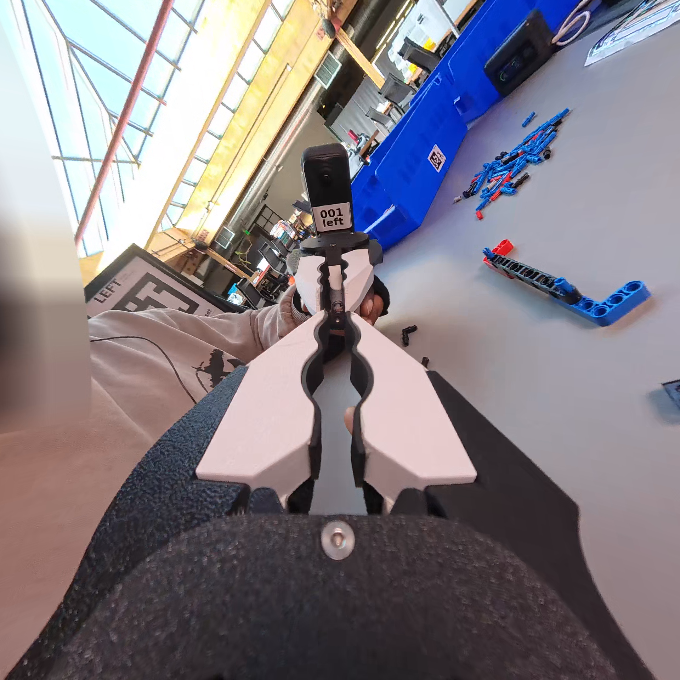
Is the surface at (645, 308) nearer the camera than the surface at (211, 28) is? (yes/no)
Yes
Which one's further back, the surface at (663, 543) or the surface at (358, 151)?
The surface at (358, 151)
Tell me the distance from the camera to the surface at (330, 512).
About 22.2 centimeters
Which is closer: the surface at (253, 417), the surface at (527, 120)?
The surface at (253, 417)
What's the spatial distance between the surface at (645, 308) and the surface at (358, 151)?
About 299.8 centimeters
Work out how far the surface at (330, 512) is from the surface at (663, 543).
About 18.5 centimeters
